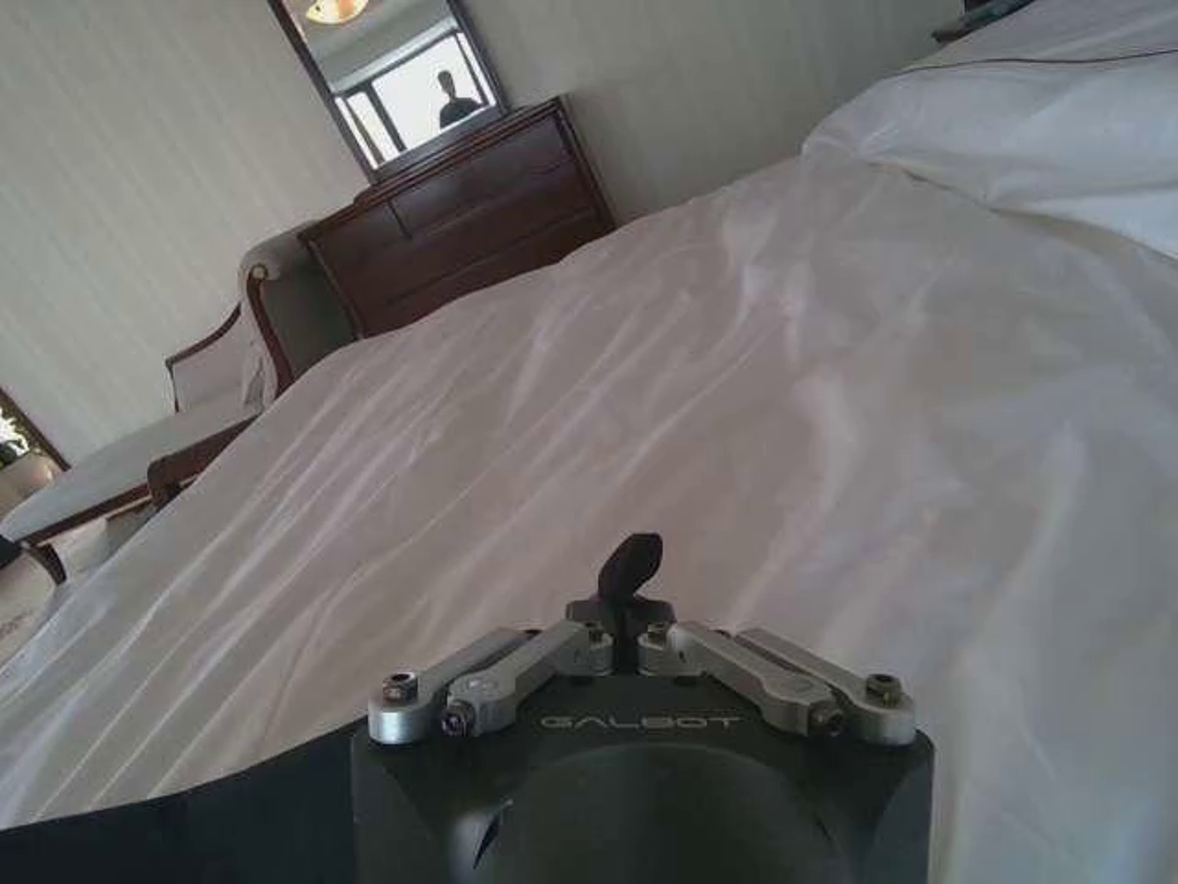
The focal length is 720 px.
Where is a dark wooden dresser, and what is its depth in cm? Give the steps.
Pixel: (505, 201)
Endpoints: (335, 292), (584, 160)
Size in pixels = √((584 − 335)² + (292 − 160)²) = 282 px
Actual size ≈ 113.8 cm
Depth = focal length × actual size ÷ size in pixels = 720 × 113.8 ÷ 282 = 290.6 cm
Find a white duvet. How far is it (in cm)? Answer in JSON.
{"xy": [880, 396], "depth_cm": 46.3}
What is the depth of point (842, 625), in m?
0.34
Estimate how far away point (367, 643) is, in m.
0.48
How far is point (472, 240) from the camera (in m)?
2.83
